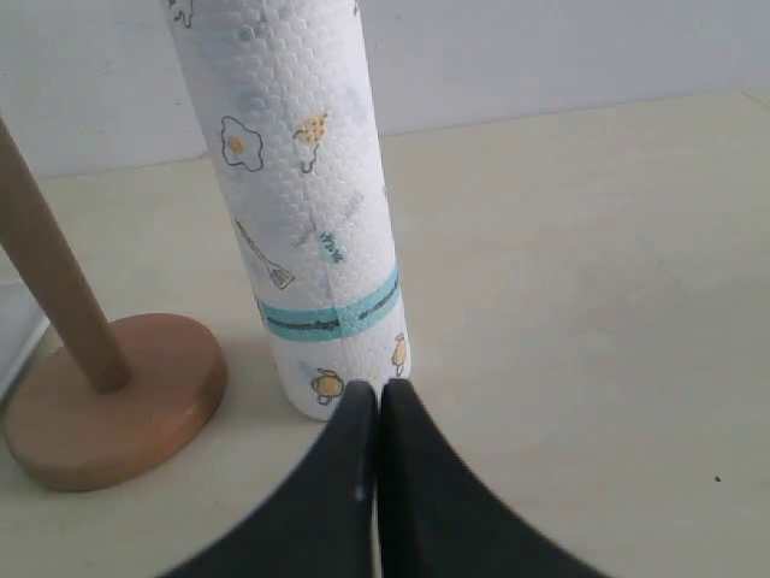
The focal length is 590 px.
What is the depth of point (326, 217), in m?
0.27
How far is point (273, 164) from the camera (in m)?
0.26
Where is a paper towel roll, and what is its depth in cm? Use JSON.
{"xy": [277, 72], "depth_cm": 23.6}
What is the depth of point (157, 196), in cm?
64.0
